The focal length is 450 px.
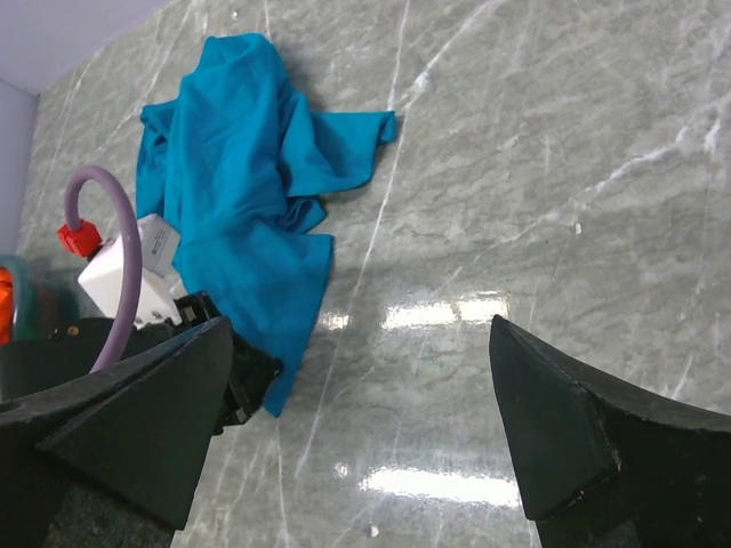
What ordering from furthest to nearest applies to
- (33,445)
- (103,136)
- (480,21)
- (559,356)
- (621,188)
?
(103,136)
(480,21)
(621,188)
(559,356)
(33,445)

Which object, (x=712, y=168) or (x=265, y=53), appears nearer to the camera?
(x=712, y=168)

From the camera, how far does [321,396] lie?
1.242ft

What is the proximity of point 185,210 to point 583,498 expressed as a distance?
1.292 ft

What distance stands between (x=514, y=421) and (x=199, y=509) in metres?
0.414

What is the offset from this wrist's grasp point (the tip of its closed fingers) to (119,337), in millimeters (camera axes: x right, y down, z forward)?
(-112, 12, 55)

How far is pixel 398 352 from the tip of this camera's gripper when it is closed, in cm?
20.7

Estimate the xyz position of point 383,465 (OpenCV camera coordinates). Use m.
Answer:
(0.007, 0.147, 0.339)

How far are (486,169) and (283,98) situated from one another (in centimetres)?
20.6

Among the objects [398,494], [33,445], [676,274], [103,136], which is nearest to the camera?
[33,445]

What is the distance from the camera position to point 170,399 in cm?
10.4

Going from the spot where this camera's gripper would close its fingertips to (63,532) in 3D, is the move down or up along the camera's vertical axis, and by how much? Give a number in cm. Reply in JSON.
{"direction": "down", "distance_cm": 2.4}

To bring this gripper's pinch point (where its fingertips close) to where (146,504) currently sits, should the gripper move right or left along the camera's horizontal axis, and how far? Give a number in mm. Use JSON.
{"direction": "left", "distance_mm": 43}

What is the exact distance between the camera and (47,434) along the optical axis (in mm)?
66

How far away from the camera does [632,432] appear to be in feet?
0.214

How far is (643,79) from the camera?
0.966ft

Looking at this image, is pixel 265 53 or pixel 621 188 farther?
pixel 265 53

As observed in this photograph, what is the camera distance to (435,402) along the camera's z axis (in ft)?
1.074

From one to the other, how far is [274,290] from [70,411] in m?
0.331

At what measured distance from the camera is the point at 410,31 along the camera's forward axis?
40.0 centimetres

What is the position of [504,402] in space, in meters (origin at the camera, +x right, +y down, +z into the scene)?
(0.038, 0.038, 0.130)

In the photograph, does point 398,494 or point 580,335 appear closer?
point 580,335

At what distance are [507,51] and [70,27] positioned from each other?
0.683 metres

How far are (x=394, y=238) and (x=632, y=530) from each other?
1.014ft

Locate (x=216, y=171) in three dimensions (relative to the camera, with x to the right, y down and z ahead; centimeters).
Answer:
(-14.2, -9.0, 40.3)

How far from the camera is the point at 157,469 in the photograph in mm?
98

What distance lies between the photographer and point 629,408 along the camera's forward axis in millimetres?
74
